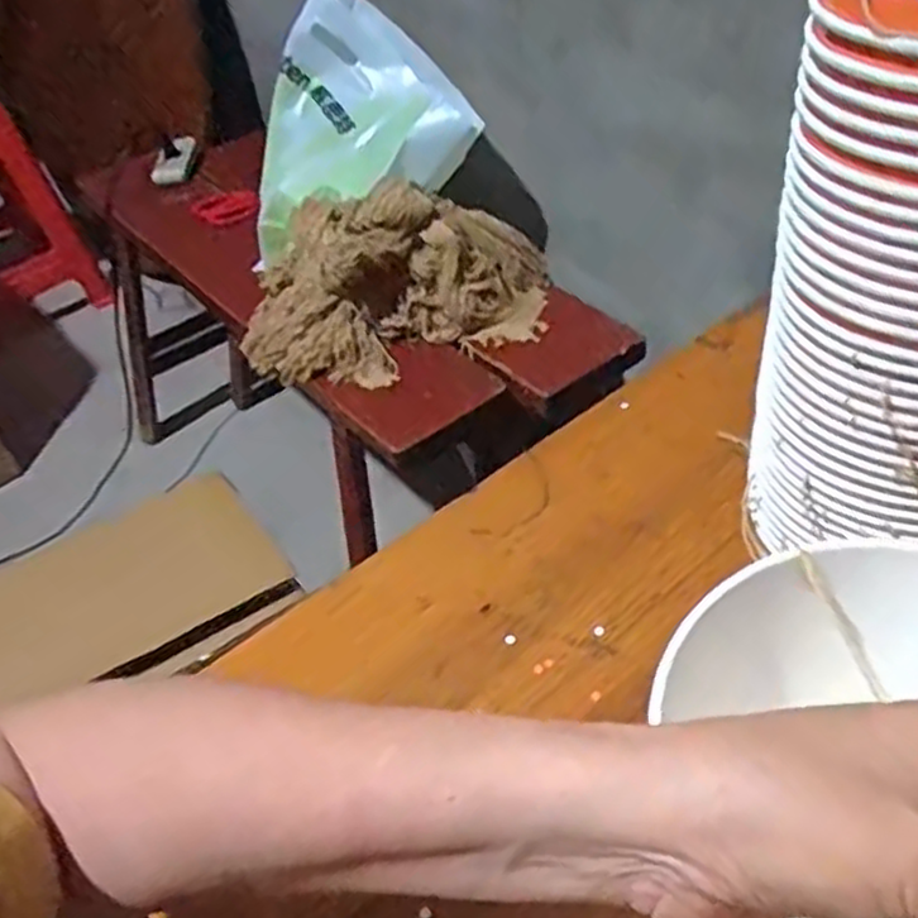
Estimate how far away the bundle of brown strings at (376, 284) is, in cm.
104.1
